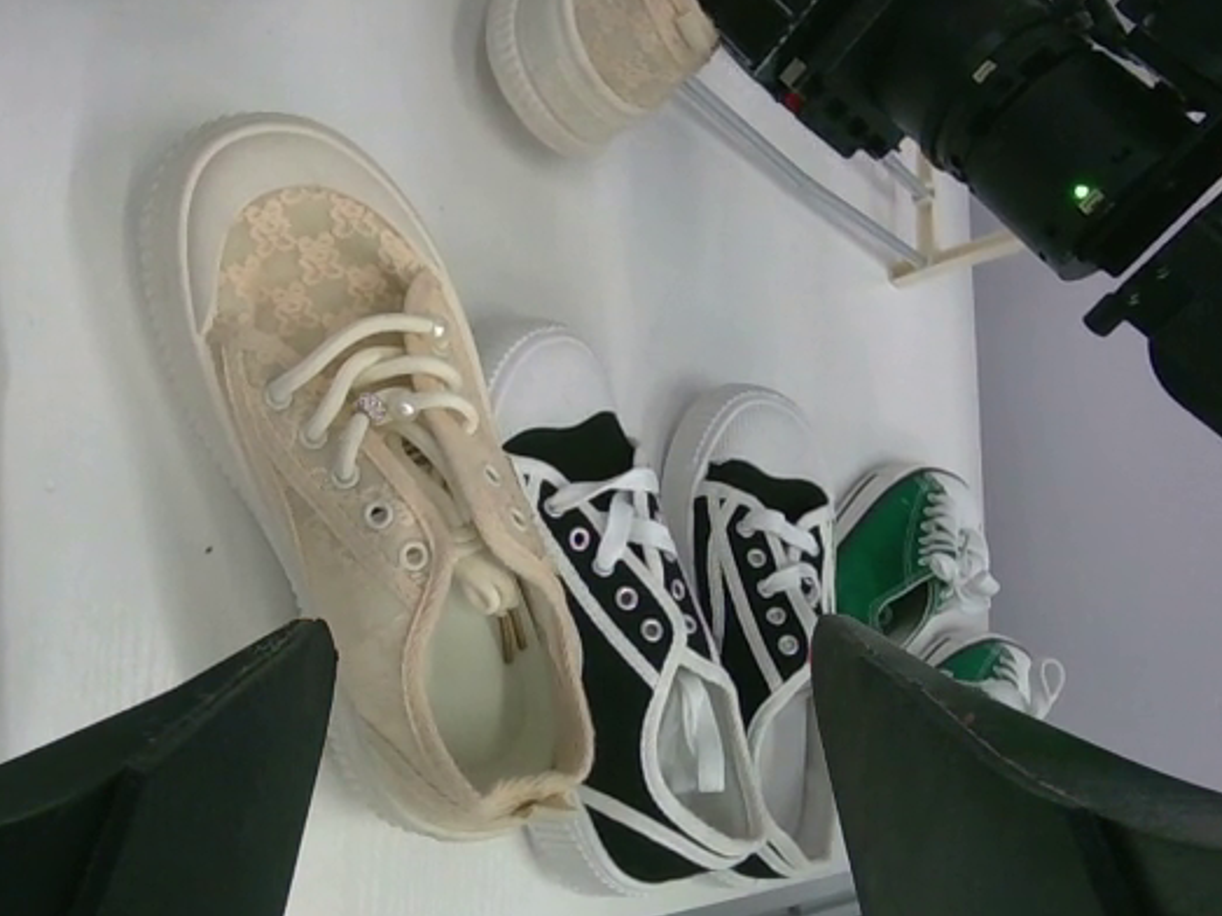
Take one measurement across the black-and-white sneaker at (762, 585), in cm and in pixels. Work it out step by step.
Real span: about 22.7 cm
Edge pixels: (730, 389), (810, 866)
Span in pixels = sqrt((810 - 730)^2 + (866 - 389)^2) = 484 px
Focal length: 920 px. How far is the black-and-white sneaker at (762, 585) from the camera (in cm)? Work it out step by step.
Distance = focal length * real span / span in pixels = 920 * 22.7 / 484 = 43.1 cm
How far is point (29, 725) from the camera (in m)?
0.267
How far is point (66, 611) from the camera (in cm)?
27.7
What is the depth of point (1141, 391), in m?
0.736
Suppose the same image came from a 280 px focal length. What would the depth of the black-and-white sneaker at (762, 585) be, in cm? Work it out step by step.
Distance = focal length * real span / span in pixels = 280 * 22.7 / 484 = 13.1 cm
